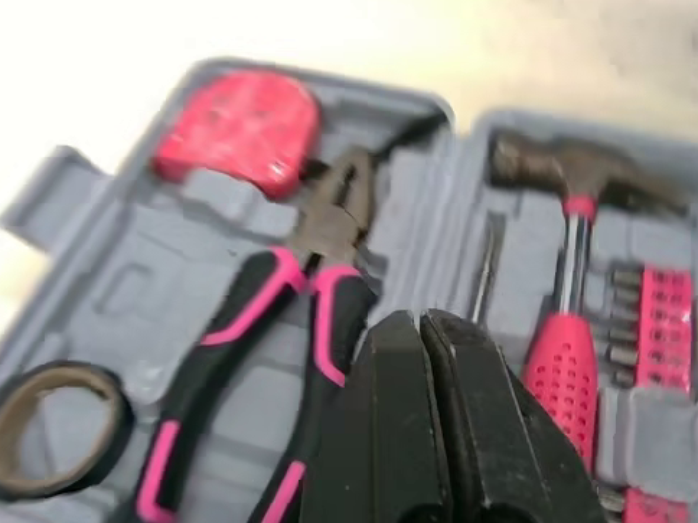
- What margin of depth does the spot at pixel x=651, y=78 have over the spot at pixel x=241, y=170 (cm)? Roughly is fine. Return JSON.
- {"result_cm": 6}
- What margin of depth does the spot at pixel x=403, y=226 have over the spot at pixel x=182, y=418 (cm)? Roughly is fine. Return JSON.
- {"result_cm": 4}
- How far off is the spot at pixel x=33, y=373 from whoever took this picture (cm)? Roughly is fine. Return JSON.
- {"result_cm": 18}
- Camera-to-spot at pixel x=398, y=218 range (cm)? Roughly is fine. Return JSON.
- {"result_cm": 21}
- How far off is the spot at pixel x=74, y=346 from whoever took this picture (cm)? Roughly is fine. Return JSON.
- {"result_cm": 19}
